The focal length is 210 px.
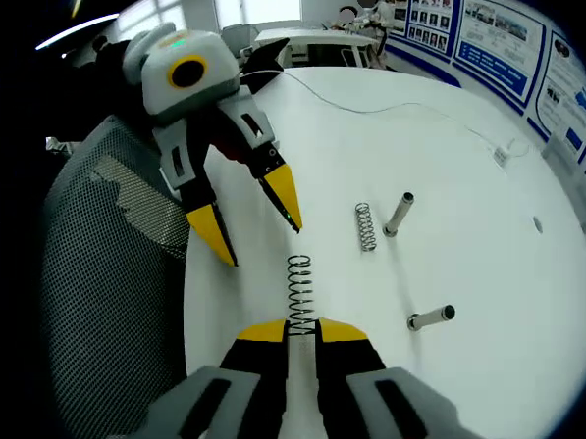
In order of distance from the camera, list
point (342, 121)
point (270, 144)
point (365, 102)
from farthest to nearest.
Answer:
1. point (365, 102)
2. point (342, 121)
3. point (270, 144)

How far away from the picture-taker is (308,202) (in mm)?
233

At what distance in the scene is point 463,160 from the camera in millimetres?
270

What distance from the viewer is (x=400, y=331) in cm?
14.8

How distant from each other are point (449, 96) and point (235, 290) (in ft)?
2.658

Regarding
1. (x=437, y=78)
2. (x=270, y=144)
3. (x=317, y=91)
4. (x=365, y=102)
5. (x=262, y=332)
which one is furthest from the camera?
(x=437, y=78)

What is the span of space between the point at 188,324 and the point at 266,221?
0.136 metres

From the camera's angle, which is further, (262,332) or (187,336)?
(187,336)

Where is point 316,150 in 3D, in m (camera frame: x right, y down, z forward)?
(0.033, -0.100, 0.286)

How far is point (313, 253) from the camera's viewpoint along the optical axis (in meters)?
0.199

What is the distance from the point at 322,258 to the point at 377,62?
263.0 cm

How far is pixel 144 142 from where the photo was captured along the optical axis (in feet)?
0.628

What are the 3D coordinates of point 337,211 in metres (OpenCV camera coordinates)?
(0.048, -0.009, 0.224)

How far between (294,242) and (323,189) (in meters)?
0.077

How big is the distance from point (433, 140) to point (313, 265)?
0.323 meters

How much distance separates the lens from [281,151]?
289mm

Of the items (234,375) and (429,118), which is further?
(429,118)

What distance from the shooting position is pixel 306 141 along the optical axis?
29.9cm

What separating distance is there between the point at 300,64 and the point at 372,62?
150.2 cm

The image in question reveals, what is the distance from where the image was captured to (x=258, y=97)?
0.418 m

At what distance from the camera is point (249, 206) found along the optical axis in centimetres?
23.6

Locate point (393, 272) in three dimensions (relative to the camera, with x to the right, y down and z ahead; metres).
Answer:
(0.097, 0.052, 0.180)

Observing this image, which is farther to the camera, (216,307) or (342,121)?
(342,121)
